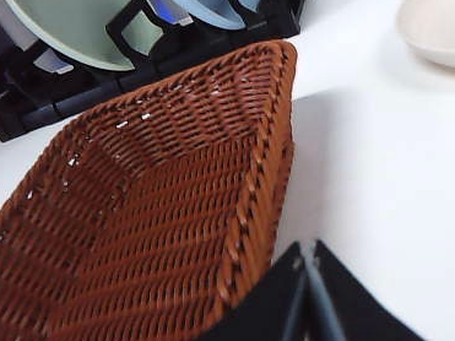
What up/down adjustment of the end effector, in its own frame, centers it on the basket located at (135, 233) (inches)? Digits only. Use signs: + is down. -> 4.5
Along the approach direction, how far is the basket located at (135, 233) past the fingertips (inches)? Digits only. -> 8.2
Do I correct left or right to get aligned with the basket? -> left
